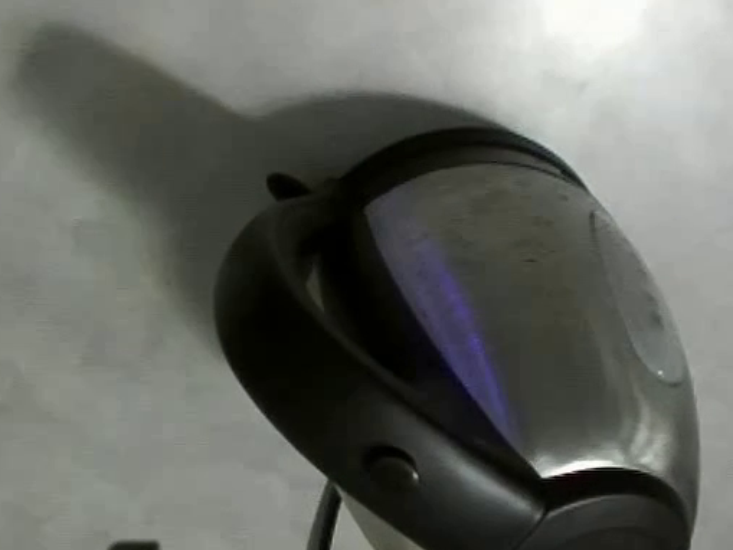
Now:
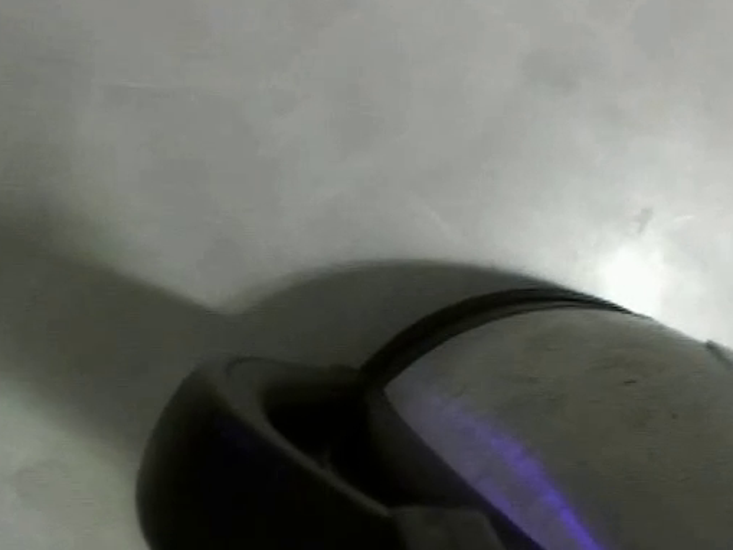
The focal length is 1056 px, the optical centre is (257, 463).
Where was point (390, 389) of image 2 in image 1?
[370, 213]
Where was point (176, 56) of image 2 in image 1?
out of view
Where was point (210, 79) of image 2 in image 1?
out of view
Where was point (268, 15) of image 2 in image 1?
out of view
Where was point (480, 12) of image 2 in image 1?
out of view
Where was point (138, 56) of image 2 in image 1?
out of view
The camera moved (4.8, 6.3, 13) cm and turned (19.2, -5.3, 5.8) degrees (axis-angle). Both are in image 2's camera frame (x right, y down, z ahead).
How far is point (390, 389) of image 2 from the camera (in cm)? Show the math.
In image 1: (370, 213)
Lens distortion: small
Corrected for the turn = (370, 213) rotated by (-19.2, 5.3, -5.8) degrees = (459, 556)
Shift in y = 556 - 389 = 167 px
Pixels from centre = 556 - 463 = 93 px
Depth = (focal length × move down - pixels from centre × move ahead) / shift = (1056 × 6.3 - 93 × 13) / 167 = (6652.8 - 1209) / 167 = 5443.8 / 167 = 32.6 cm
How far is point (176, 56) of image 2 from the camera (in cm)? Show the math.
In image 1: out of view, so can't triangulate
Depth by eye ≈ 35.6 cm
